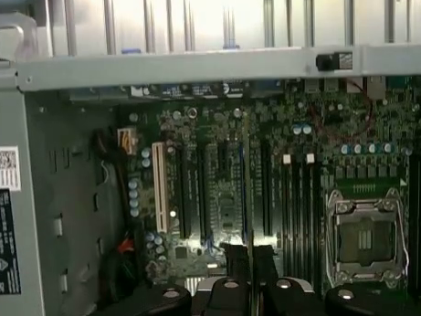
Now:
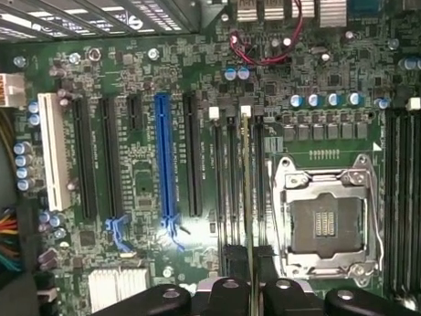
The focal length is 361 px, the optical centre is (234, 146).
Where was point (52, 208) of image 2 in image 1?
[159, 230]
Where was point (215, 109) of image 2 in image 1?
[288, 156]
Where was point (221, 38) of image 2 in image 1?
[289, 102]
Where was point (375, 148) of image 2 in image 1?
[402, 183]
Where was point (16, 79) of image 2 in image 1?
[134, 132]
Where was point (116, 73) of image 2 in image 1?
[208, 127]
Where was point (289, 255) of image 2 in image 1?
[337, 264]
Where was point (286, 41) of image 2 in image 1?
[339, 106]
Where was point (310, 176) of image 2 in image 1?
[355, 204]
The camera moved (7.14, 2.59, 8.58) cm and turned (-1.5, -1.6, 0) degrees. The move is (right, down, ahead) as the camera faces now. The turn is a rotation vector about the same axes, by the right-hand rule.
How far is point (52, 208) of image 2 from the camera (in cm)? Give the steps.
Same point in image 1: (159, 230)
Lens distortion: small
With the camera's turn undone = (159, 230) rotated by (1.5, 1.6, 0) degrees = (170, 220)
Shift in x = 170 − 52 = 118 px
Pixels from centre = 170 − 234 = -64 px
Depth = (focal length × move right − pixels from centre × move ahead) / shift = (361 × 7.14 − (-64) × 8.58) / 118 = (2577.54 − (-549.12)) / 118 = 3126.66 / 118 = 26.5 cm
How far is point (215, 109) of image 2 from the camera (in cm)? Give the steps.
Same point in image 1: (288, 156)
Lens distortion: small
With the camera's turn undone = (288, 156) rotated by (1.5, 1.6, 0) degrees = (298, 147)
Shift in x = 298 − 215 = 83 px
Pixels from centre = 298 − 234 = 64 px
Depth = (focal length × move right − pixels from centre × move ahead) / shift = (361 × 7.14 − 64 × 8.58) / 83 = (2577.54 − 549.12) / 83 = 2028.42 / 83 = 24.4 cm
